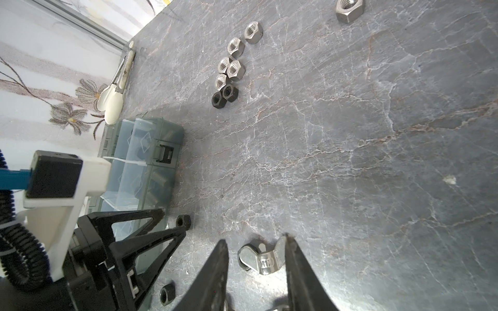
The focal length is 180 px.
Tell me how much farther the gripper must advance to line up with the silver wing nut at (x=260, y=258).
0.046m
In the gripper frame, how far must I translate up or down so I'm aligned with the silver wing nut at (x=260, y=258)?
down 0.079m
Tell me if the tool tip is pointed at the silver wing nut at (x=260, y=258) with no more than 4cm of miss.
no
